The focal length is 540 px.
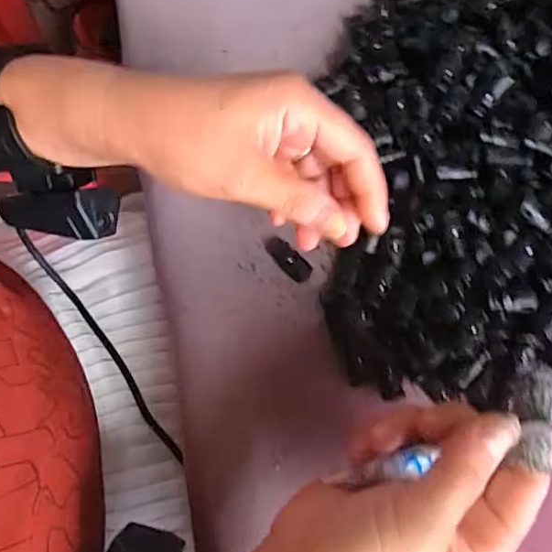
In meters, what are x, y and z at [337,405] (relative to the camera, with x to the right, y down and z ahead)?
(0.036, 0.074, 0.314)

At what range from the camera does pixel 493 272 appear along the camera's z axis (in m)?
0.30

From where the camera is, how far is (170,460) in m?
0.37

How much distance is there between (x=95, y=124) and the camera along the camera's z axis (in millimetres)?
251

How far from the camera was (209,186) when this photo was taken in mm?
248

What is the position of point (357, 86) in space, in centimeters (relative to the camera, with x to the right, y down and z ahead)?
(5.6, -13.0, 36.5)

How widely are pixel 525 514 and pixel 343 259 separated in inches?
6.56

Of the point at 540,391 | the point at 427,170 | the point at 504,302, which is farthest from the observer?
the point at 427,170

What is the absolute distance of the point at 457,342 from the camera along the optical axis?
0.30 m

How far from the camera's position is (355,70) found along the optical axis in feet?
1.23

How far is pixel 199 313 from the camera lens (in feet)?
1.09

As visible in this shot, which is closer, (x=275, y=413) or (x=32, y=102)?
(x=32, y=102)

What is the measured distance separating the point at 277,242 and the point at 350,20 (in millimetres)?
193

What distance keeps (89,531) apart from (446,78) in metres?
0.34

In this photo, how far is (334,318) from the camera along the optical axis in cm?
32.7

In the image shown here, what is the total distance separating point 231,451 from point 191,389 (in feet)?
0.14

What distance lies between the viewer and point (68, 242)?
1.412 ft

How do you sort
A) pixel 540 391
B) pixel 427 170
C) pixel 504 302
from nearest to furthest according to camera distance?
pixel 540 391 → pixel 504 302 → pixel 427 170

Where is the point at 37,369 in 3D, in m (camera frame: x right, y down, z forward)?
(-0.126, 0.049, 0.291)

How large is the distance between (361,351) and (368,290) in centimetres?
3.7

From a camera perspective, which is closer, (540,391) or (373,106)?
(540,391)

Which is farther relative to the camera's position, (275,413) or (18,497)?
(275,413)

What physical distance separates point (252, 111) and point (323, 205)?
55 mm
